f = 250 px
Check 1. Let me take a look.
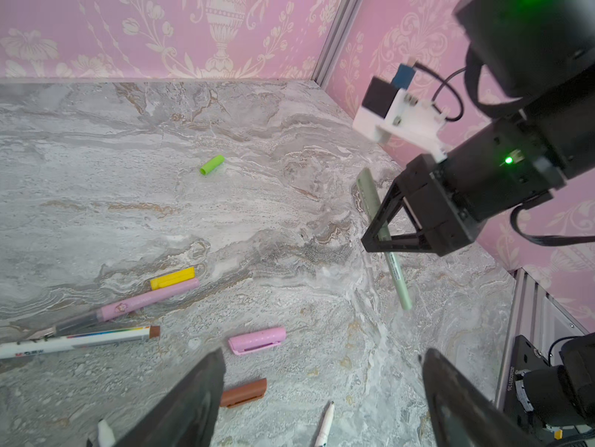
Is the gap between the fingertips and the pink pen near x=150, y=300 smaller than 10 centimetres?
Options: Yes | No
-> No
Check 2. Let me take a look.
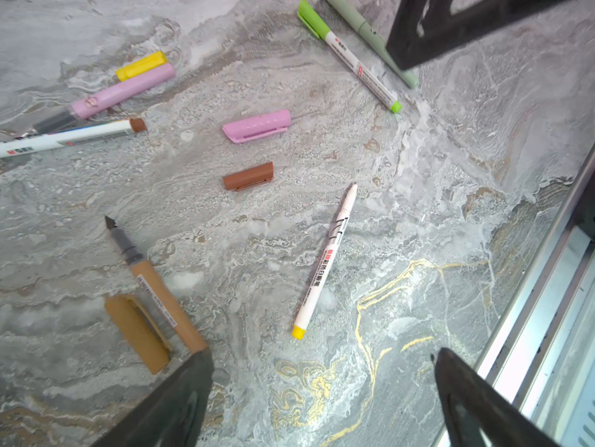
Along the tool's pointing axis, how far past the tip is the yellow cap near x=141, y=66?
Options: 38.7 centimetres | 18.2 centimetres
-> 18.2 centimetres
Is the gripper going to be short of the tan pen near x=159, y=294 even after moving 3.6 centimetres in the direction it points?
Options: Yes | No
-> Yes
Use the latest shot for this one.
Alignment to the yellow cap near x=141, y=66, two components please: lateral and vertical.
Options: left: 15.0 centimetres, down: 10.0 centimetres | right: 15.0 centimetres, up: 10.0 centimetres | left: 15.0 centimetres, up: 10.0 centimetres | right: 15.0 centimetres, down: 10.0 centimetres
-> left: 15.0 centimetres, up: 10.0 centimetres
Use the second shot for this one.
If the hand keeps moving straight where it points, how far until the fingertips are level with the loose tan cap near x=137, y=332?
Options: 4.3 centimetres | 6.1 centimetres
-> 6.1 centimetres
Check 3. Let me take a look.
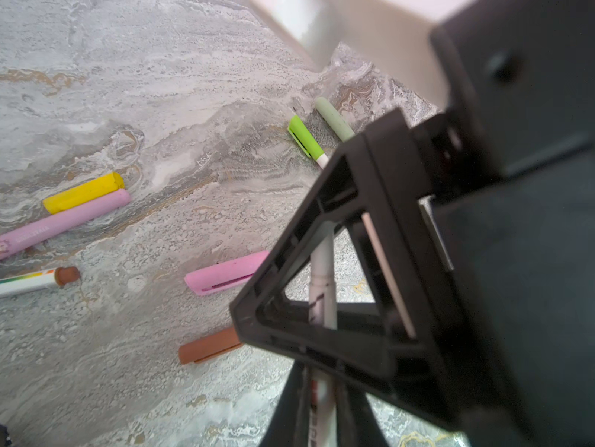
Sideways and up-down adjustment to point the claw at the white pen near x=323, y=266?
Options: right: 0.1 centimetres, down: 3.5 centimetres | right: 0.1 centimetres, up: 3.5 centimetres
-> right: 0.1 centimetres, up: 3.5 centimetres
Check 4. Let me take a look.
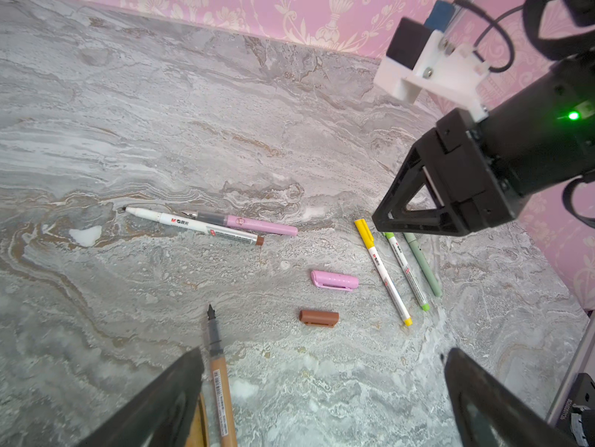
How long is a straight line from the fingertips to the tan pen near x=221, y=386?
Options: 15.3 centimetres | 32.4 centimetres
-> 15.3 centimetres
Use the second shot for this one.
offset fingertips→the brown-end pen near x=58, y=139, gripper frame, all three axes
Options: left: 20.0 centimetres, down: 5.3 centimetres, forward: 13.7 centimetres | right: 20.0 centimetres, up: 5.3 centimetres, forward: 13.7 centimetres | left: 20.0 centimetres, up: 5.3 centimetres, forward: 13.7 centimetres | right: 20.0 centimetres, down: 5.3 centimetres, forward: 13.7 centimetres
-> left: 20.0 centimetres, up: 5.3 centimetres, forward: 13.7 centimetres
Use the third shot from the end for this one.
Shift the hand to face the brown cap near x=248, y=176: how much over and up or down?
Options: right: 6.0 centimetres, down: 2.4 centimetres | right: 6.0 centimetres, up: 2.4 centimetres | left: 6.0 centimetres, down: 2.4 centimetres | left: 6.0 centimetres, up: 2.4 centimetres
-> left: 6.0 centimetres, up: 2.4 centimetres
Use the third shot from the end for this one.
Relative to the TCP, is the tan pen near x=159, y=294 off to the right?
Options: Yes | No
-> No
